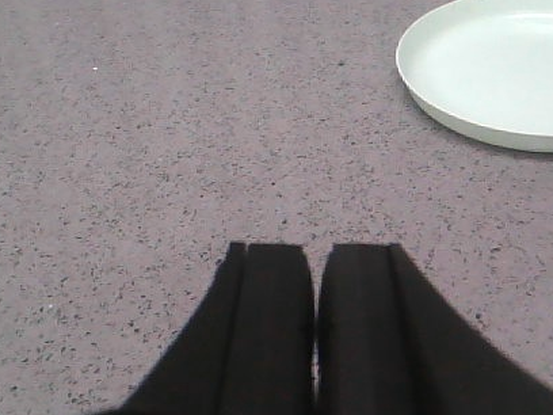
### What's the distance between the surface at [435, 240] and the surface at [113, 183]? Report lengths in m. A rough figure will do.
0.19 m

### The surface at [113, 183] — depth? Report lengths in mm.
406 mm

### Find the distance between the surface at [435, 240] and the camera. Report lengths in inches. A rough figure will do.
13 in

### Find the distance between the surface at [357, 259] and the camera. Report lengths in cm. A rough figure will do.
11 cm

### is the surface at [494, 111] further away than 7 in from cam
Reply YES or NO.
YES

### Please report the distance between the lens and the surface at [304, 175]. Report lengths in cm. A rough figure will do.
39 cm

